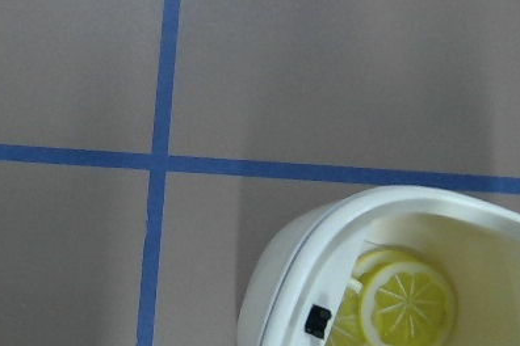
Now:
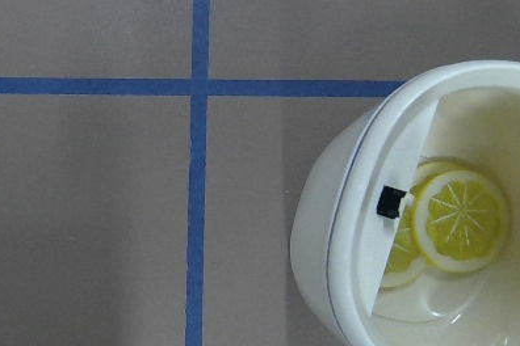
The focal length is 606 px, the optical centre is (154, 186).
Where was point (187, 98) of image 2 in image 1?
[146, 173]
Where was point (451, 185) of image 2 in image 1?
[398, 276]
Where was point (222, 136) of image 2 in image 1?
[179, 212]
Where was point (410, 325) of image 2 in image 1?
out of view
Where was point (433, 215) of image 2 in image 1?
[380, 305]
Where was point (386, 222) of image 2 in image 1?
[313, 340]
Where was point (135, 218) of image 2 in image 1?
[89, 288]
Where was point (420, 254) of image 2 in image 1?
[365, 343]
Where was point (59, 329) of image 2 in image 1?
out of view
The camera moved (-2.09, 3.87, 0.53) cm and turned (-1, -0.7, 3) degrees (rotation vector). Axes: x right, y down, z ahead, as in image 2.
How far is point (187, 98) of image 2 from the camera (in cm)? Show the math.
In image 1: (146, 173)
Lens distortion: small
With the camera's turn undone = (146, 173) rotated by (1, 0.7, -3) degrees = (152, 163)
Disparity in y = 163 - 98 = 65 px
Pixels from centre = 163 - 186 = -23 px
Depth = (focal length × move down - pixels from centre × move ahead) / disparity = (606 × 3.87 - (-23) × 0.53) / 65 = (2345.22 - (-12.19)) / 65 = 2357.41 / 65 = 36.3 cm
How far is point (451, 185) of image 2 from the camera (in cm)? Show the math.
In image 1: (398, 276)
Lens distortion: small
With the camera's turn undone = (398, 276) rotated by (1, 0.7, -3) degrees = (410, 253)
Disparity in y = 253 - 185 = 68 px
Pixels from centre = 253 - 186 = 67 px
Depth = (focal length × move down - pixels from centre × move ahead) / disparity = (606 × 3.87 - 67 × 0.53) / 68 = (2345.22 - 35.51) / 68 = 2309.71 / 68 = 34.0 cm
